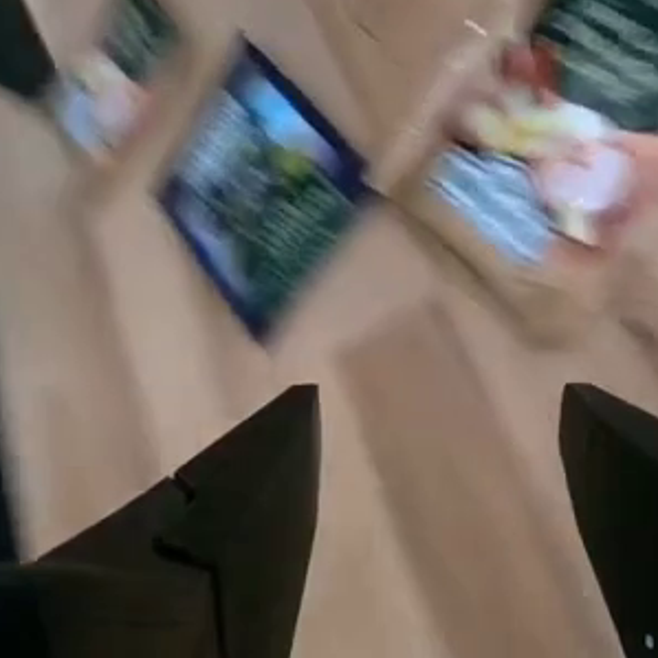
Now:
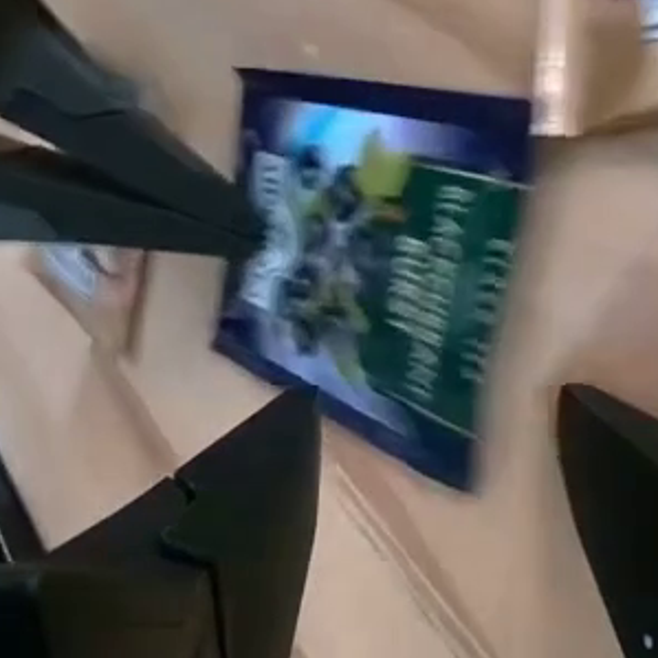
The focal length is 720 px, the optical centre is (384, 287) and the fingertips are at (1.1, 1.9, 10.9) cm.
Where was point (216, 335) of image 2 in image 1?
[158, 187]
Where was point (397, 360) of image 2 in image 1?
[256, 264]
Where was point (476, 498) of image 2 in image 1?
[265, 351]
